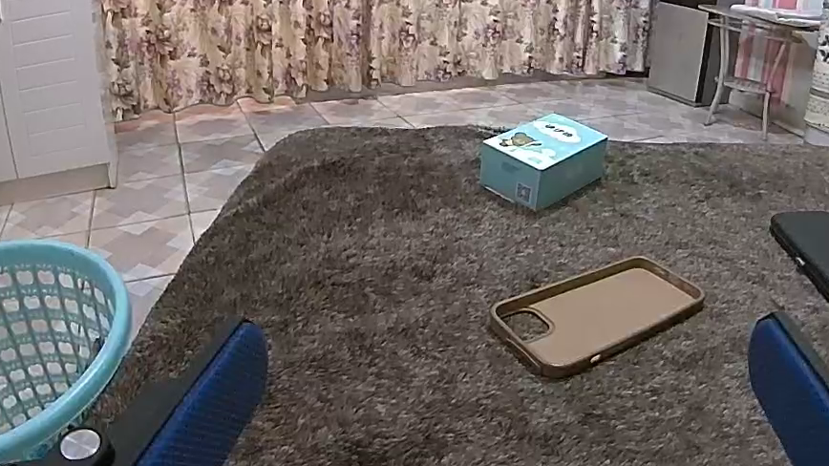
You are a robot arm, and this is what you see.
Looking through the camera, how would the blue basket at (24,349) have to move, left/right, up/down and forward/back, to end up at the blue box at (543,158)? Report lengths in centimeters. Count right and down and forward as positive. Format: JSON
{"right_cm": 46.6, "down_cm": -17.1, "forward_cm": 14.3}
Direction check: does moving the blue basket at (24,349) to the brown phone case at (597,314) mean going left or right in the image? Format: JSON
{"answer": "right"}
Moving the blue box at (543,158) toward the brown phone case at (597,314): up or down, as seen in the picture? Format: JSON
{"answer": "down"}
